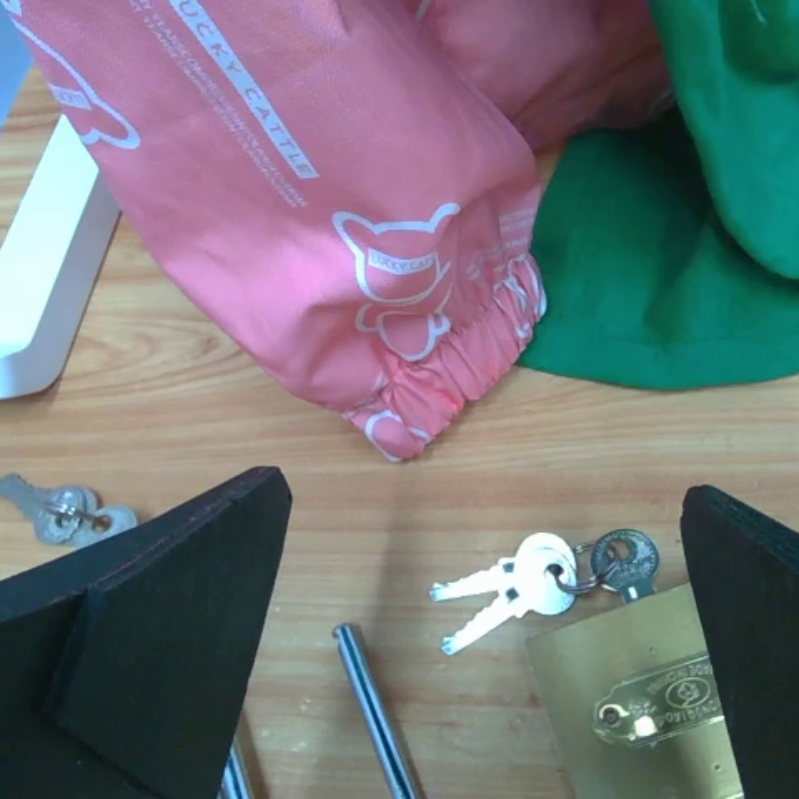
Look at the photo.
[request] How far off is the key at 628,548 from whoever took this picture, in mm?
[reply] 206 mm.
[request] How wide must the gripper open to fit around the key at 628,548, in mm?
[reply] 19 mm.
